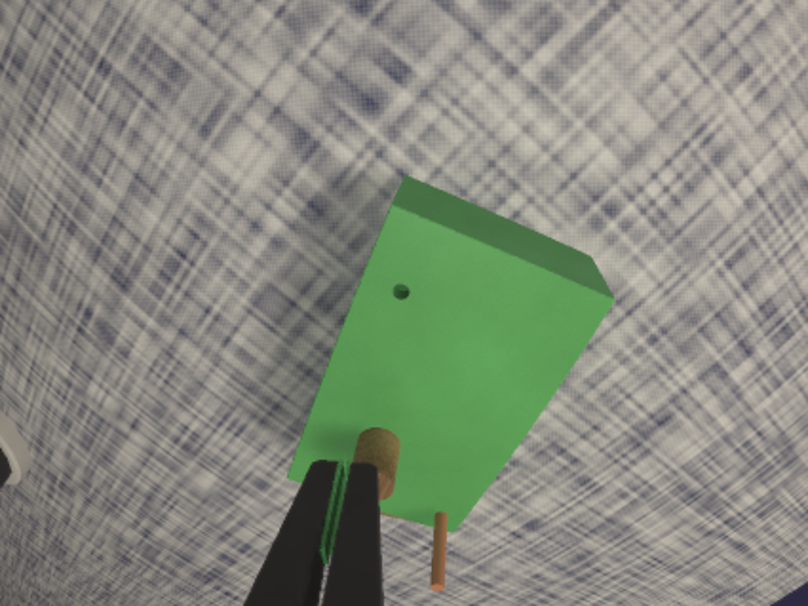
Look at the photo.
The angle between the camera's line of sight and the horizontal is 62°.
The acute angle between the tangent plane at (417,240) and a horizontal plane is 0°.
